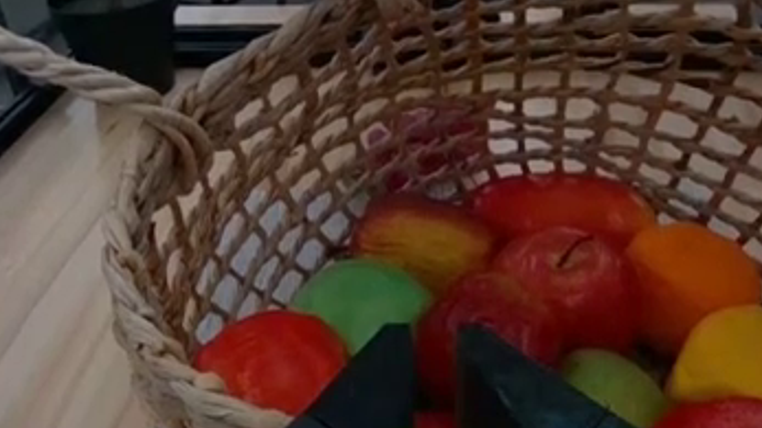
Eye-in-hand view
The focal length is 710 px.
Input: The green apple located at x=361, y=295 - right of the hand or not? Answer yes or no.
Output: No.
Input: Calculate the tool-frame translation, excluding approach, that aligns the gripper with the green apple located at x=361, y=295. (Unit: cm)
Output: Left 1.9 centimeters and down 8.0 centimeters.
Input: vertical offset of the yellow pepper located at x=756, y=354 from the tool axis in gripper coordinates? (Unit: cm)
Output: Down 9.2 centimeters.
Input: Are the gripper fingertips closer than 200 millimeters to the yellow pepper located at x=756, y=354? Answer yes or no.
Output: No.
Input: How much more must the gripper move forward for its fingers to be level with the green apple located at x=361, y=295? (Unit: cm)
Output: 20.4 centimeters.
